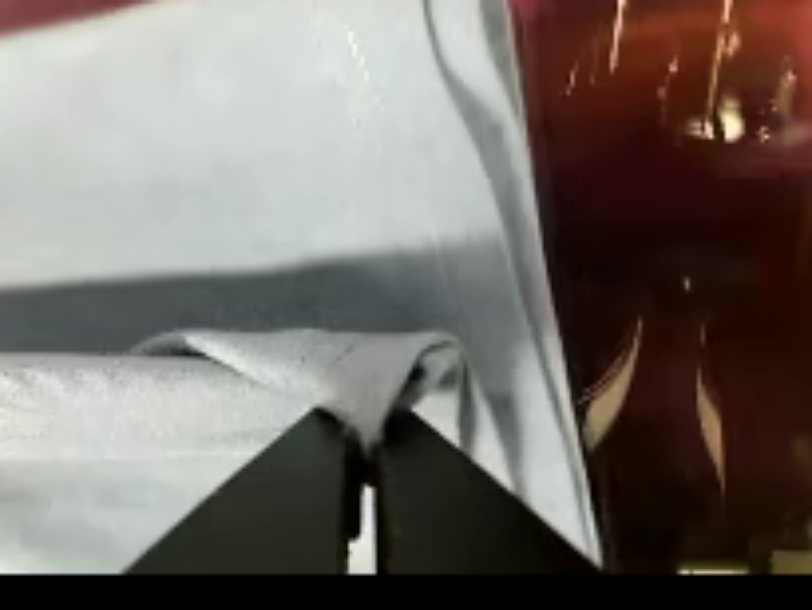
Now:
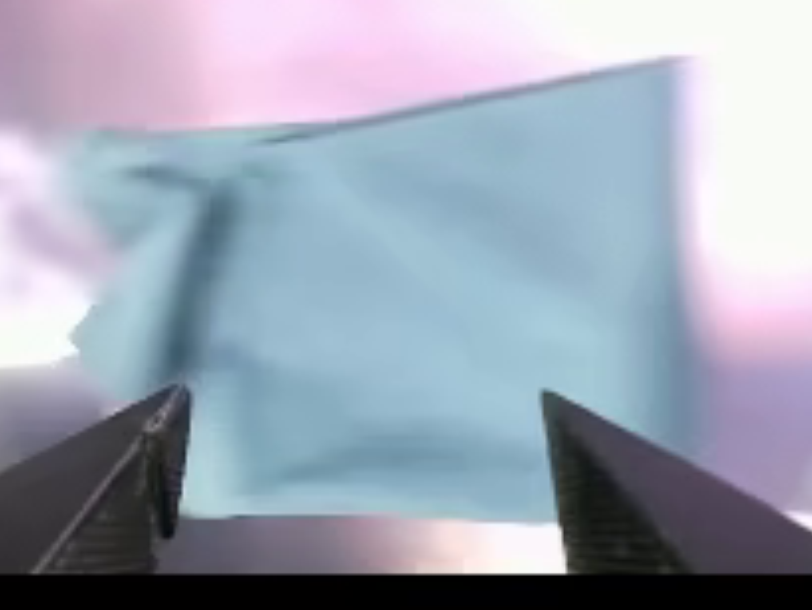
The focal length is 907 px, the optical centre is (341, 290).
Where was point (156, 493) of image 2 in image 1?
on the gripper
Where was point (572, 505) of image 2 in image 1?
on the gripper
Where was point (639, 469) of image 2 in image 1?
on the gripper
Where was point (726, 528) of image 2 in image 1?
on the gripper
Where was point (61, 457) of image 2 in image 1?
on the gripper
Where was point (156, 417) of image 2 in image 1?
on the gripper
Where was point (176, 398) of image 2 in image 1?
on the gripper
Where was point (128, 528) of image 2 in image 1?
on the gripper
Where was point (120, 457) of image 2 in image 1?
on the gripper
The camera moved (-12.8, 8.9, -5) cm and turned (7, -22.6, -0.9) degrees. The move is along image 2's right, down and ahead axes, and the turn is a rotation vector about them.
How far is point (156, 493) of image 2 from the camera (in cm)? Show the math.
Match in image 1: it moves with the camera, so can't triangulate
Estimated depth ≈ 14.9 cm
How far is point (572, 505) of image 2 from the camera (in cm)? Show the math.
Match in image 1: it moves with the camera, so can't triangulate
Estimated depth ≈ 14.9 cm
